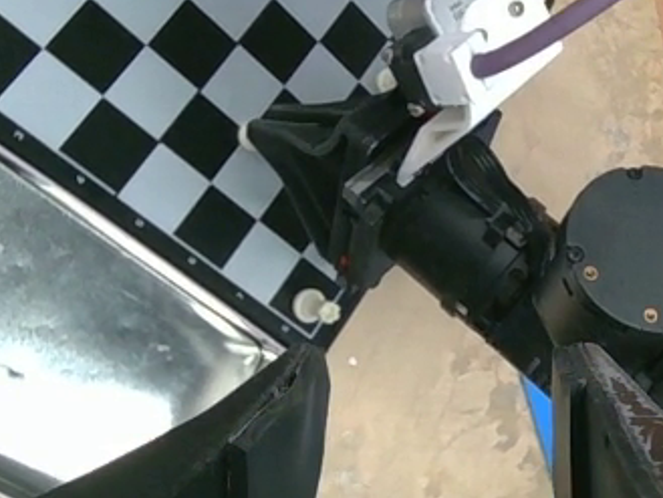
What is the depth value of point column 446, row 452? 554 mm.
Checking: how far is point column 577, row 65 from my camera right now? 577 mm.
In terms of depth, which comes first from the camera: point column 35, row 23 or point column 412, row 236? Point column 412, row 236.
